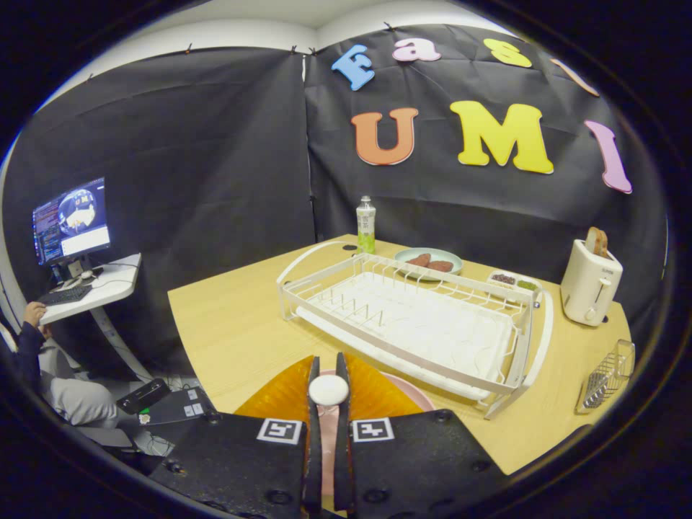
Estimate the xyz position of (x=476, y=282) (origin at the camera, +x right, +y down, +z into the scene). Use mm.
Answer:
(241, 46, 377)

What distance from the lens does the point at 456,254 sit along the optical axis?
0.767 meters

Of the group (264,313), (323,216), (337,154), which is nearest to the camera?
(264,313)

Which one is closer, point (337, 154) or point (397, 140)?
point (397, 140)

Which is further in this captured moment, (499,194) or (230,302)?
(499,194)

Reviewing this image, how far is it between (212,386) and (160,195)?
81.4 cm

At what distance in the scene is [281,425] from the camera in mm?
58

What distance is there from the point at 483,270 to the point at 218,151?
108.1 cm

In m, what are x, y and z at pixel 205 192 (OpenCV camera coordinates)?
(-0.552, -0.310, 0.763)

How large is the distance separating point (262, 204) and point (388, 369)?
909mm

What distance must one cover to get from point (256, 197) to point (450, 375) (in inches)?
38.76

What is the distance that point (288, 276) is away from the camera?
1.969 ft

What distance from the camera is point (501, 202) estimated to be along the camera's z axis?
2.038 feet

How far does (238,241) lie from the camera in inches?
35.97

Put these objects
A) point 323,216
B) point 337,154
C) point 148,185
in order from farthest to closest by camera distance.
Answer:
point 323,216, point 337,154, point 148,185

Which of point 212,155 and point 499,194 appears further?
point 212,155

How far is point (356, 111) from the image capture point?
818mm

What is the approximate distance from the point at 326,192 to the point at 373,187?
260mm

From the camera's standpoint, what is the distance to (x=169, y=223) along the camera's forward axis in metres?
0.690

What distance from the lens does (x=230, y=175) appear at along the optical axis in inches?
31.98

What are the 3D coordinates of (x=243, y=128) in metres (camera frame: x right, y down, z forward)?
(-0.430, -0.658, 0.777)

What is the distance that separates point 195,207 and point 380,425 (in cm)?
96.5

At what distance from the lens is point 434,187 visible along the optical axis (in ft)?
2.484
